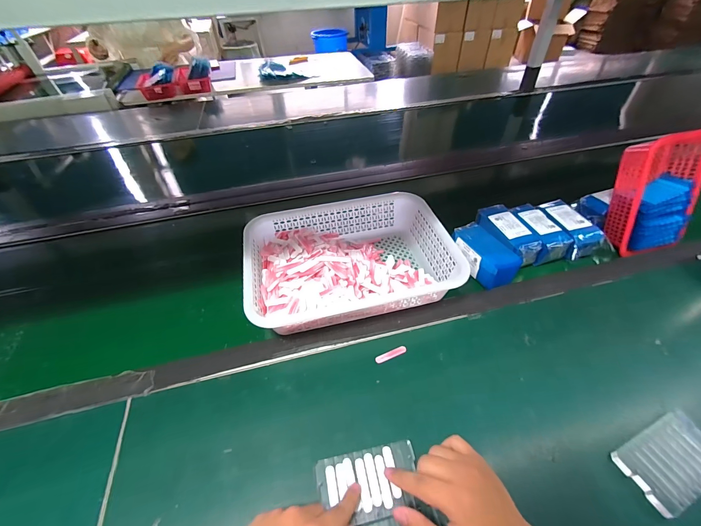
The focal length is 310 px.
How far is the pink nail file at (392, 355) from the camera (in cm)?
47.9
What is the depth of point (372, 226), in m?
0.537
